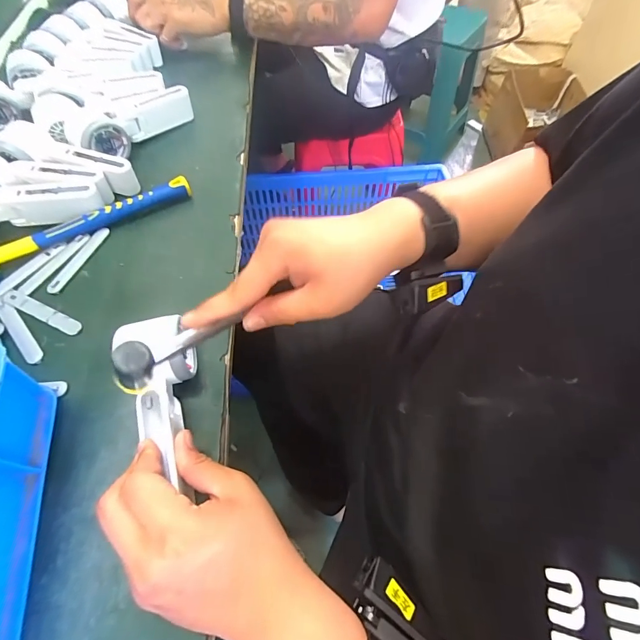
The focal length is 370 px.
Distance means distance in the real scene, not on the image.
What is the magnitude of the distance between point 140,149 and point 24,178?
14.8cm

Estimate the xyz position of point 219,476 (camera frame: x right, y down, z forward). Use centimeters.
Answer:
(-7.3, 11.4, 27.1)

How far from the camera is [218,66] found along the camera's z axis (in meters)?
0.646

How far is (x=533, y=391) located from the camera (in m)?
0.234

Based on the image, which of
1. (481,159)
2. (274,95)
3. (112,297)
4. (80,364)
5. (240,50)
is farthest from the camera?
(481,159)

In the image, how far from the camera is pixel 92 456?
316 millimetres

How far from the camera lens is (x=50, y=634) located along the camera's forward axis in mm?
257

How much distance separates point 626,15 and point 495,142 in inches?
21.62

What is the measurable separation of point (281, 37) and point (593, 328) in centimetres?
66.1

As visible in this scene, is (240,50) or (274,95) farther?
(274,95)

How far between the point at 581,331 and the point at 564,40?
6.786ft

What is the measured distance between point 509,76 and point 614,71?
1.263 feet

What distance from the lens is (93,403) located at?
33.6cm

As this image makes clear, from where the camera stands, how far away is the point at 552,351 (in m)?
0.228

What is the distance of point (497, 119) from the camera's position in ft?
5.207

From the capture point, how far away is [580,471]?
189 millimetres

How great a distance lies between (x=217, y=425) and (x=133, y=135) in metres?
0.412

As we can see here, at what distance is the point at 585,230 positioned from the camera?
8.88 inches

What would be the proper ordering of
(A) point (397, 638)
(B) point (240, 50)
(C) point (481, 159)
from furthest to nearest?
(C) point (481, 159) > (B) point (240, 50) > (A) point (397, 638)

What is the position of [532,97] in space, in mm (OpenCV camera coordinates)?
(910, -954, 1589)

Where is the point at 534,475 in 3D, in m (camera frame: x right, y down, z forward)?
(0.122, 0.088, 0.211)

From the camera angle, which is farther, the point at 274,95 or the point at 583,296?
the point at 274,95

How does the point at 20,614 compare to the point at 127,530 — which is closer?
the point at 127,530
